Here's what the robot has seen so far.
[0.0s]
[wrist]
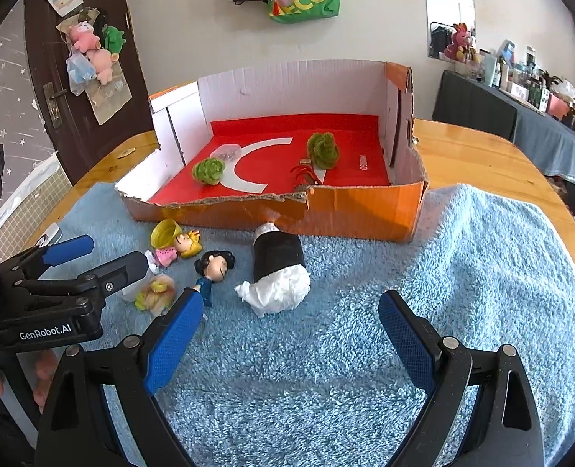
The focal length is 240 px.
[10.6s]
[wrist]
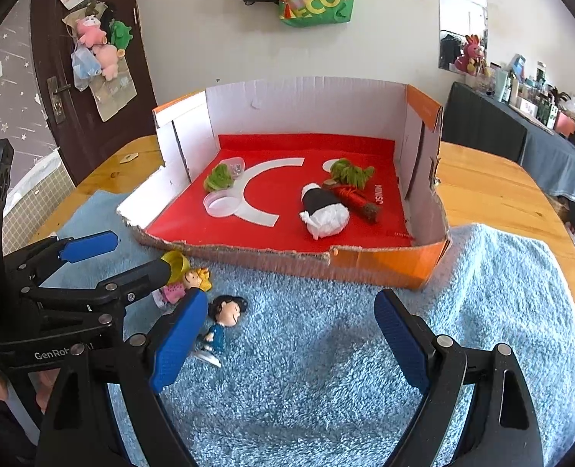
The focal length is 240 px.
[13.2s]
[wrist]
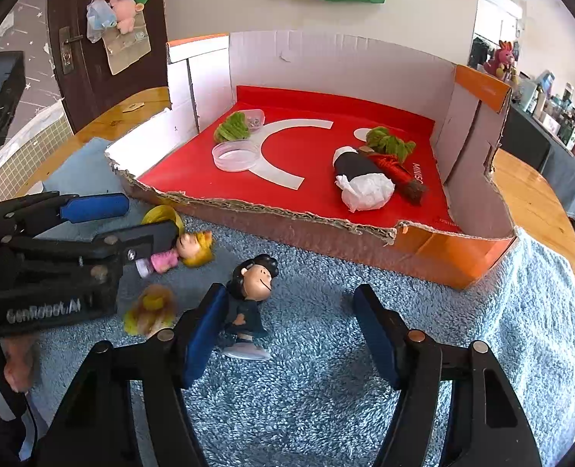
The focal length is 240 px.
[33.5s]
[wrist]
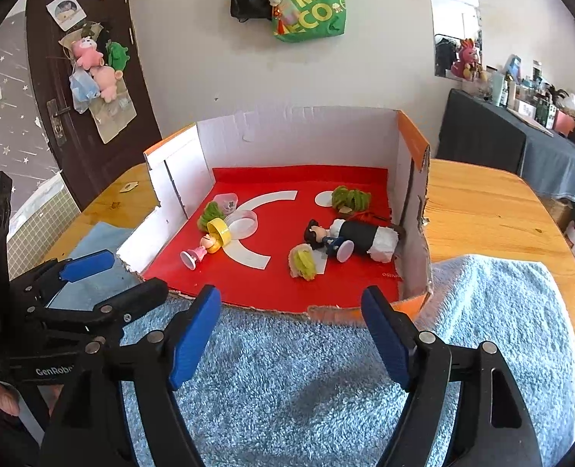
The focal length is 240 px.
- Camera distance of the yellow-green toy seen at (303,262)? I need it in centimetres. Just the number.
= 20.2
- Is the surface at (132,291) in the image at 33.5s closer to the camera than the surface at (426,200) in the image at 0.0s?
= yes
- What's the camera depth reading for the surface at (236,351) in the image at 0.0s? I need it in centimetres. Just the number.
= 12.5
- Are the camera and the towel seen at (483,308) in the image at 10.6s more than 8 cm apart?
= yes
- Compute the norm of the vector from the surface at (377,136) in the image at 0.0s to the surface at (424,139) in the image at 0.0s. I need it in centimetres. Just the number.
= 8.8
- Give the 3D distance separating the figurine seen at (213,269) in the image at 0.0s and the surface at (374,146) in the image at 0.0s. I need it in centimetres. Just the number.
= 23.7
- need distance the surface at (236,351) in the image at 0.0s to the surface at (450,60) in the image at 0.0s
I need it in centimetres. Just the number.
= 146.3
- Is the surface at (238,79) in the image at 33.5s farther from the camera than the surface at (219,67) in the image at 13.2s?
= yes
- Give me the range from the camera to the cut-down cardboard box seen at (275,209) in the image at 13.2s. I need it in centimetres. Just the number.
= 9.2
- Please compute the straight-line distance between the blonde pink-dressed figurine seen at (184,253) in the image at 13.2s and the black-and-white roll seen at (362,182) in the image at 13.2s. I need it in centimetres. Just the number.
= 11.6
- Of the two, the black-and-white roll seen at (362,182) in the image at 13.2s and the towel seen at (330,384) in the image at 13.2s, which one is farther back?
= black-and-white roll
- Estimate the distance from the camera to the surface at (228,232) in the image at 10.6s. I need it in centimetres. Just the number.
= 21.4
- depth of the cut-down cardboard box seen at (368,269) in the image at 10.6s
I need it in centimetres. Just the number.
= 13.8
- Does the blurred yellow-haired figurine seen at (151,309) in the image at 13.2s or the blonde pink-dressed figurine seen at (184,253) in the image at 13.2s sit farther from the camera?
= blonde pink-dressed figurine
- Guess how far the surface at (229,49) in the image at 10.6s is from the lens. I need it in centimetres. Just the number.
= 98.7
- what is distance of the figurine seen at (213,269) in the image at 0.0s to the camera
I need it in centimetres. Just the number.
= 15.3
